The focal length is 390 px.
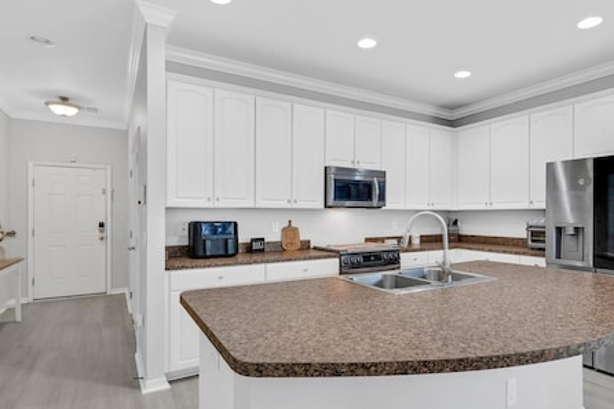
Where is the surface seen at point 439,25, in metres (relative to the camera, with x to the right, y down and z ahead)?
(1.01, -1.34, 2.85)

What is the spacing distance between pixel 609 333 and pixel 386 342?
661mm

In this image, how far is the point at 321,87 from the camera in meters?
4.22

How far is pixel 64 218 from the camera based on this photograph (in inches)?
242

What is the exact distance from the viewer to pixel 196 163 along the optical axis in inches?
135

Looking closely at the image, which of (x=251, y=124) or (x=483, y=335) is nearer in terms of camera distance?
(x=483, y=335)

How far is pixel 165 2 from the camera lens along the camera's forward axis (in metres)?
2.72

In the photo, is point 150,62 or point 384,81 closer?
point 150,62

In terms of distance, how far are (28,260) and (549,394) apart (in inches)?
257

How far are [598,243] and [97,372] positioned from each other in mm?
4163

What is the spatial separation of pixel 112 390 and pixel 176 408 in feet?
2.03

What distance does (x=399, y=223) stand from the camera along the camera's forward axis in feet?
16.1

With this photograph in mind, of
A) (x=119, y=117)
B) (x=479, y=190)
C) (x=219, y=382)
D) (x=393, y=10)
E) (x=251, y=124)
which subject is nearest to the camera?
(x=219, y=382)

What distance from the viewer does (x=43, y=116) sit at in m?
5.99

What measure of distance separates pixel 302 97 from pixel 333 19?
1337mm

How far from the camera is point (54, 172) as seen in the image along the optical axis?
6.07 m

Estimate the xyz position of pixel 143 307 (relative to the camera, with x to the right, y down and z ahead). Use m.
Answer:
(-1.23, 0.79, 3.15)

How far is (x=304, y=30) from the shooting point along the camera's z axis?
3.05 meters

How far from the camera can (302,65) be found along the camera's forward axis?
3.75 m

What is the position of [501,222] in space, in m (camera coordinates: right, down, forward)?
(2.43, 0.22, 4.64)

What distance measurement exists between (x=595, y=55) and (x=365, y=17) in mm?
2153

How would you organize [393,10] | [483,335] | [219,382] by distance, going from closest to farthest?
[483,335], [219,382], [393,10]

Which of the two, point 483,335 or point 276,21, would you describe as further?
point 276,21
